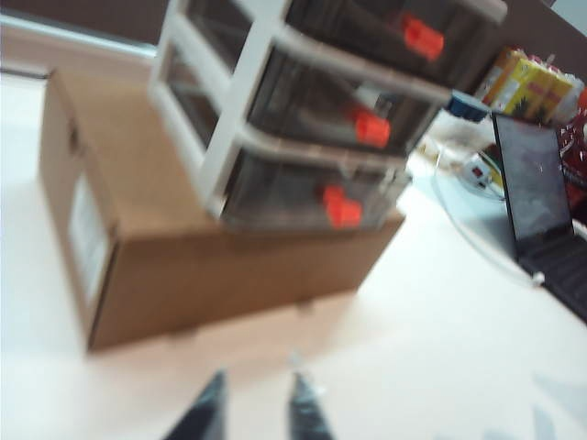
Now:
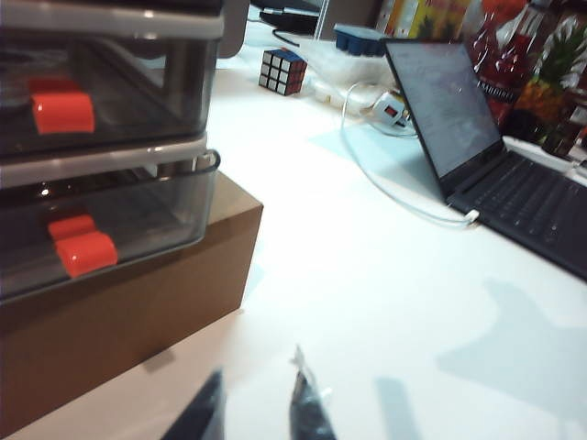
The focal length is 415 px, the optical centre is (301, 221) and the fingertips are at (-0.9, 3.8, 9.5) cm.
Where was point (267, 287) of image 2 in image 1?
[376, 283]
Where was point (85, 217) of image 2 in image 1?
[338, 193]
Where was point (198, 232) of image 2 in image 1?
[378, 223]
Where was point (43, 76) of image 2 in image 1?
[359, 105]
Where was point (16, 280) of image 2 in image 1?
[296, 219]
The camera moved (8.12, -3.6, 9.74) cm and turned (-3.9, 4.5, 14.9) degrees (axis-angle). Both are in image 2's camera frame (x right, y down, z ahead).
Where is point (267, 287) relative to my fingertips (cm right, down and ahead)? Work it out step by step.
Match in image 1: (376, 283)
Lens distortion: small
Without the rotation = (376, 283) rotated by (3.9, -4.5, -14.9) degrees = (352, 237)
Shift in x = 352 - 267 = 85 px
Pixels from centre = 352 - 301 = 51 px
Depth = (focal length * move right - pixels from centre * move ahead) / shift = (415 * 8.12 - 51 * 9.74) / 85 = (3369.8 - 496.74) / 85 = 2873.06 / 85 = 33.8 cm
Right of the camera = (x - centre x) * depth / focal length = (267 - 301) * 33.8 / 415 = -2.8 cm
Down from the camera = (y - centre y) * depth / focal length = (287 - 221) * 33.8 / 415 = 5.4 cm
From the fingertips = (right, down, depth) - fingertips = (-2.8, 5.4, 33.8) - (-0.9, 3.8, 9.5) = (-1.9, 1.6, 24.3) cm
Would the fingertips close on that exact spot? no
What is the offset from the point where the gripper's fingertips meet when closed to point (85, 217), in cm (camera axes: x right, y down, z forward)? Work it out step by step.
Match in image 1: (338, 193)
Lens distortion: small
Without the rotation = (338, 193) rotated by (3.9, -4.5, -14.9) degrees = (294, 160)
Shift in x = 294 - 85 = 209 px
Pixels from centre = 294 - 301 = -7 px
Depth = (focal length * move right - pixels from centre * move ahead) / shift = (415 * 8.12 - (-7) * 9.74) / 209 = (3369.8 - (-68.18)) / 209 = 3437.98 / 209 = 16.4 cm
Right of the camera = (x - centre x) * depth / focal length = (85 - 301) * 16.4 / 415 = -8.5 cm
Down from the camera = (y - centre y) * depth / focal length = (217 - 221) * 16.4 / 415 = -0.2 cm
From the fingertips = (right, down, depth) - fingertips = (-8.5, -0.2, 16.4) - (-0.9, 3.8, 9.5) = (-7.6, -4.0, 6.9) cm
Would the fingertips close on that exact spot? no
